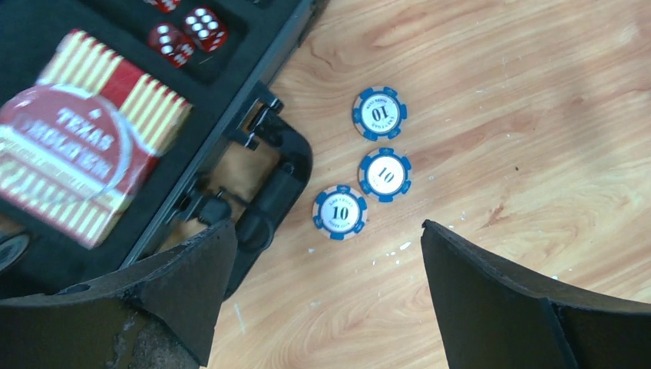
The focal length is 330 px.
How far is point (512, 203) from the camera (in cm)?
25.4
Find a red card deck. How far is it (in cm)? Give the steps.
Location: (84, 161)
Endpoints: (28, 211), (129, 62)
Apparent span = √((129 - 28)² + (211 - 62)²) = 180 px
True span ≈ 9.0 cm
Depth = focal length × true span / apparent span = 330 × 9.0 / 180 = 16.5 cm
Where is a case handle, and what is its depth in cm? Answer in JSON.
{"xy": [272, 200], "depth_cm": 21.3}
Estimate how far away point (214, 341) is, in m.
0.236
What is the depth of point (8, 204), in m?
0.169
